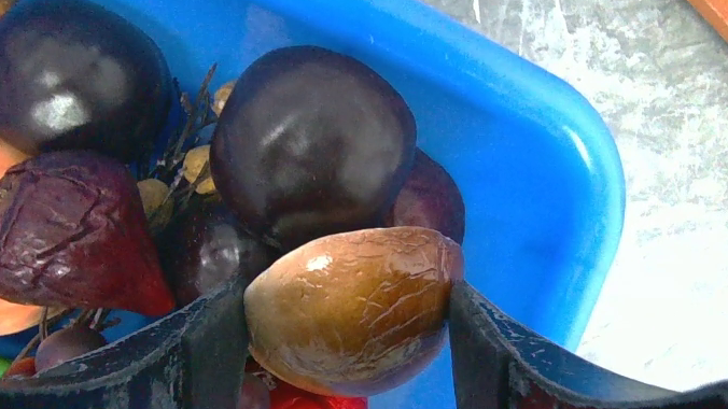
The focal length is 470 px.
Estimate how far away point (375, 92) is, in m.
0.128
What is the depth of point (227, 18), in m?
0.143
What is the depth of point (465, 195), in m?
0.194
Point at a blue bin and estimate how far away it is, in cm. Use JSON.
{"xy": [514, 131], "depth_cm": 14.5}
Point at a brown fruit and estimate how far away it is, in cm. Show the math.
Pixel: (348, 299)
Endpoints: (246, 311), (446, 311)
Size in the image = 446 - 246 = 200 px
Real size ≈ 4.8 cm
Depth = focal length · real size / size in the image = 470 · 4.8 / 200 = 11.3 cm
